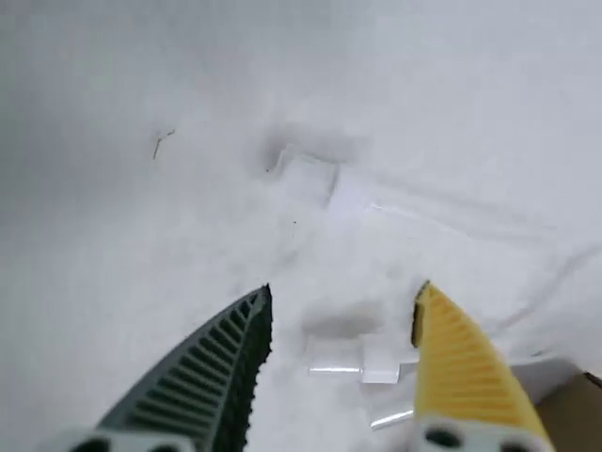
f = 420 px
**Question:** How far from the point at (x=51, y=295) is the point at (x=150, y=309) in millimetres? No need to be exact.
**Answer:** approximately 42 mm

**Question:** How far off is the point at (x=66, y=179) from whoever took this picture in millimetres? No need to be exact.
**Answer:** approximately 178 mm

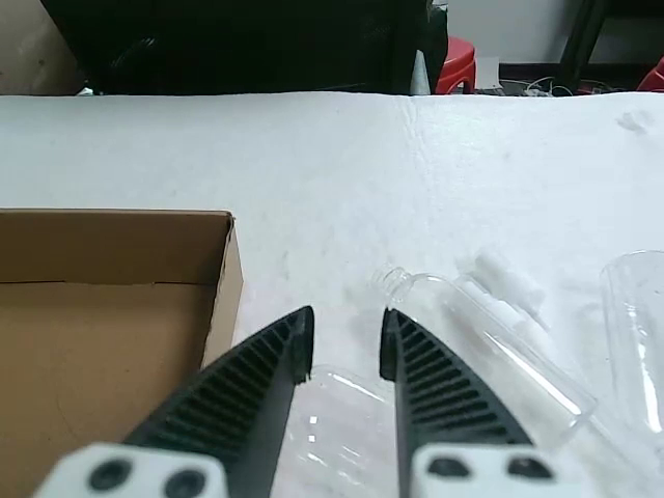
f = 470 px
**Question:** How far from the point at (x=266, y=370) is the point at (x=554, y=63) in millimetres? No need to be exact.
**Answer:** approximately 2566 mm

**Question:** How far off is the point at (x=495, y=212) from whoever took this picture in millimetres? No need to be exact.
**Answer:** approximately 317 mm

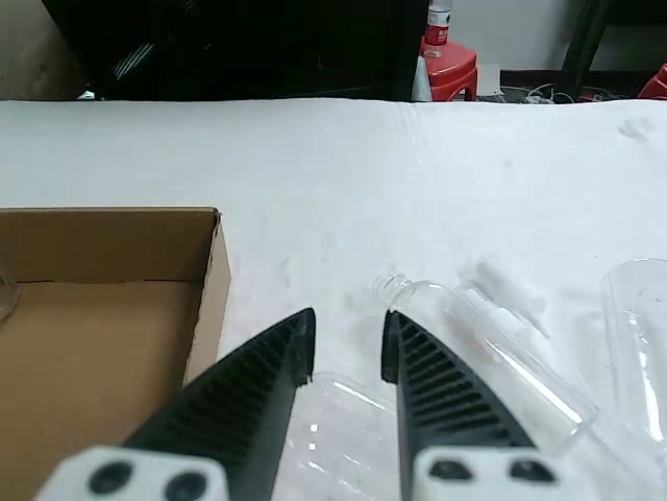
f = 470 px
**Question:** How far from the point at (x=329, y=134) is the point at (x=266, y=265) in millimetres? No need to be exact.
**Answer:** approximately 153 mm

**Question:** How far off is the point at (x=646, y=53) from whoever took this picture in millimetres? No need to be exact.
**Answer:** approximately 2039 mm

